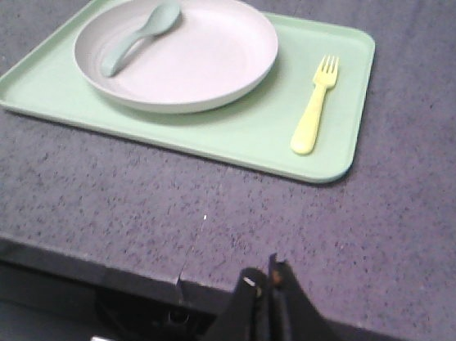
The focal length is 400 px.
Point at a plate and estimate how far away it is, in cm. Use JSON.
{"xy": [218, 49], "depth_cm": 49.5}
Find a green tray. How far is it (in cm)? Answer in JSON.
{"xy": [248, 132], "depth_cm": 40.6}
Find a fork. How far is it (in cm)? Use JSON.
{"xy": [324, 79], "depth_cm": 46.4}
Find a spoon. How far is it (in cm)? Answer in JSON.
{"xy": [162, 18], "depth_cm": 50.9}
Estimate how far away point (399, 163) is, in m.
0.388
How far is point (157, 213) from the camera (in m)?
0.341
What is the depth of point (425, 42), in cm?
53.3
